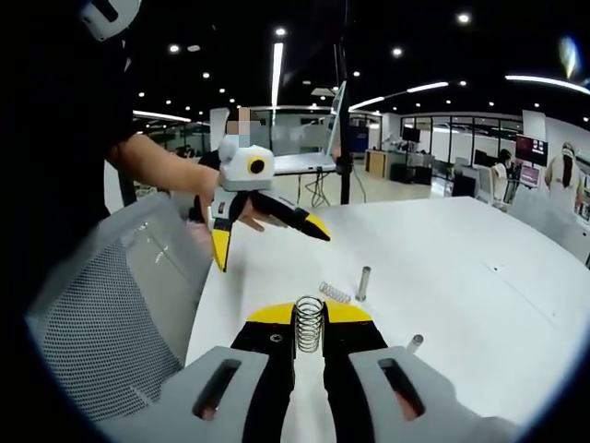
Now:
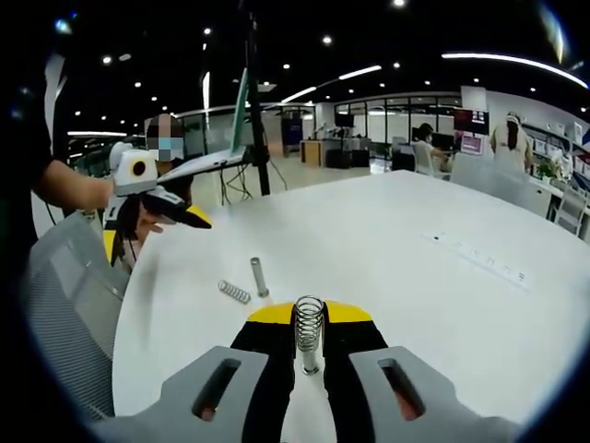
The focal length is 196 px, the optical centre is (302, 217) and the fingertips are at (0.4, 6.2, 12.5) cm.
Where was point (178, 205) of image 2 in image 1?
[296, 211]
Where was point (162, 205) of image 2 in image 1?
[275, 206]
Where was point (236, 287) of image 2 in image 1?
[337, 290]
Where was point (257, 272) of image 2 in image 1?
[364, 280]
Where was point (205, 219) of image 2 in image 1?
[323, 230]
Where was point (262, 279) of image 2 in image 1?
[365, 286]
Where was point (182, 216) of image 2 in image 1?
[298, 223]
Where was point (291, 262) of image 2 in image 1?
[382, 273]
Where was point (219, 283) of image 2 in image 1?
[321, 284]
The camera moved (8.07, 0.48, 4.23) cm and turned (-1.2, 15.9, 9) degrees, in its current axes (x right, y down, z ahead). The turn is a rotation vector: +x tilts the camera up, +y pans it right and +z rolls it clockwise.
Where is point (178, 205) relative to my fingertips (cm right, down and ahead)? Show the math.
In image 1: (296, 211)
Lens distortion: too large to triangulate
Estimated depth ≈ 24.9 cm
Right of the camera ≈ -18.5 cm
Down from the camera ≈ -1.7 cm
Offset = (right, down, depth) − fingertips = (-18.5, -1.7, 24.9) − (0.4, 6.2, 12.5) = (-18.9, -7.9, 12.4) cm
If I closed now, would that point be between the fingertips? no
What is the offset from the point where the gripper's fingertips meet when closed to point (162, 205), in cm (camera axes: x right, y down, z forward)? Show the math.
In image 1: (275, 206)
Lens distortion: too large to triangulate
Estimated depth ≈ 24.2 cm
Right of the camera ≈ -21.3 cm
Down from the camera ≈ -1.8 cm
Offset = (right, down, depth) − fingertips = (-21.3, -1.8, 24.2) − (0.4, 6.2, 12.5) = (-21.7, -8.0, 11.7) cm
If I closed now, would that point be between the fingertips? no
